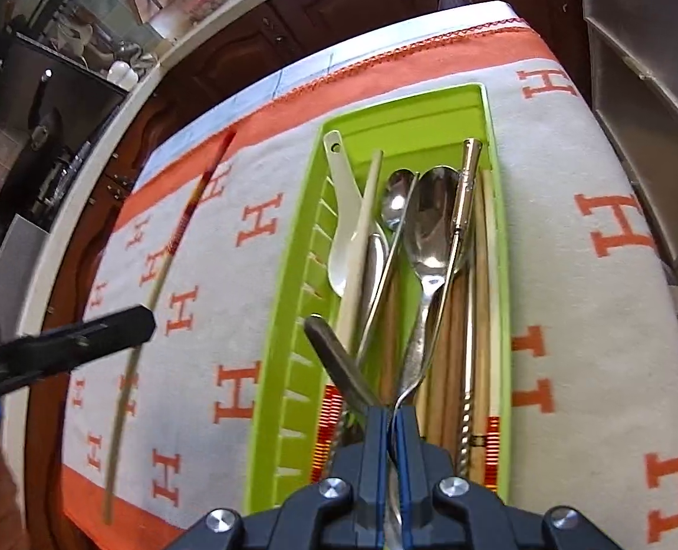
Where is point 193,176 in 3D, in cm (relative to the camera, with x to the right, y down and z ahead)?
(-19.5, -13.4, 44.1)

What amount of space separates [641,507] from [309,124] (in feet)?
1.31

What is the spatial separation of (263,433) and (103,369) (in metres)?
0.33

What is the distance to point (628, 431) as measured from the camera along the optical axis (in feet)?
0.36

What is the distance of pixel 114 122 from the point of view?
2.187ft

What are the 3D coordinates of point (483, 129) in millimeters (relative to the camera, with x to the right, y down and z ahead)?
(95, -103, 221)

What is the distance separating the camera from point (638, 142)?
1.934 feet

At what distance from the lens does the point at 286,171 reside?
0.33 m

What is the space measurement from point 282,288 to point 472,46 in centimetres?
31.0

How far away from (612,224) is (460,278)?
0.317 feet

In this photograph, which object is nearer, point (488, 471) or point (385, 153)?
point (488, 471)

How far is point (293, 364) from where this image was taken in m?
0.19

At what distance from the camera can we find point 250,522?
0.07 m

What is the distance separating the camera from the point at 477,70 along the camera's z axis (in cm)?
27.4

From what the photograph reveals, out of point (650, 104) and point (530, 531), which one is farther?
point (650, 104)

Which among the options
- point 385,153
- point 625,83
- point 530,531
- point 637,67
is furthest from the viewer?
point 625,83

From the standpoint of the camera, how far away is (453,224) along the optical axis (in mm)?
176

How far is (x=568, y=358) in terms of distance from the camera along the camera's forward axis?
0.14 meters

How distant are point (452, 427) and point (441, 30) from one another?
0.42 metres

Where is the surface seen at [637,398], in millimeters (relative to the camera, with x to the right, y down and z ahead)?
(135, 53, 115)

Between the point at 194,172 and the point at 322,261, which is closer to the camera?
the point at 322,261

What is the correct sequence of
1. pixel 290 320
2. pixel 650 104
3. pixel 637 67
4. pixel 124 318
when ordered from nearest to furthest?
pixel 124 318 → pixel 290 320 → pixel 637 67 → pixel 650 104

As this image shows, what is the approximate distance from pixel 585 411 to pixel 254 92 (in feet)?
1.84
